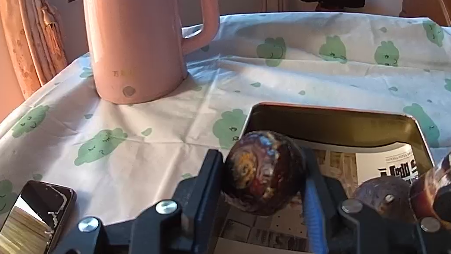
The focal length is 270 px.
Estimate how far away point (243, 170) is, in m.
0.10
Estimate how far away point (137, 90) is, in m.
0.32
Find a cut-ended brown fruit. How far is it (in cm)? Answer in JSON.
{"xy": [446, 179], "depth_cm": 8.5}
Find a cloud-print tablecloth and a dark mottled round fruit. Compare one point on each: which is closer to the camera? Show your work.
Cloud-print tablecloth: pixel (354, 61), depth ≈ 38.8 cm
Dark mottled round fruit: pixel (265, 172), depth ≈ 9.5 cm
Compare the depths: 9.5 < 38.8
Closer: dark mottled round fruit
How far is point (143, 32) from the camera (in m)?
0.30
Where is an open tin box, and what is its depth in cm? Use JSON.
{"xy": [332, 116], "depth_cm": 22.9}
